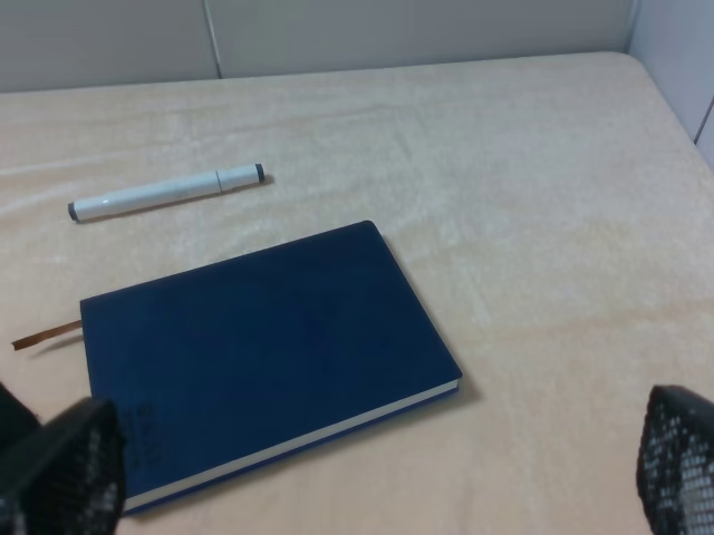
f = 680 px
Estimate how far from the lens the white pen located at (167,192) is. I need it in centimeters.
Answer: 52.4 centimeters.
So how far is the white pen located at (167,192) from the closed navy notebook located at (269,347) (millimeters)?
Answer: It comes to 174 millimeters.
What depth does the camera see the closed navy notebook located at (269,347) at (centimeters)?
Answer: About 42.1 centimeters from the camera.
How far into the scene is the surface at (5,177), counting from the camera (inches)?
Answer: It's 21.9 inches away.
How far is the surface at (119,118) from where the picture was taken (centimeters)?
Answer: 60.6 centimeters from the camera.
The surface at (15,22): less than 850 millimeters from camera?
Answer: yep
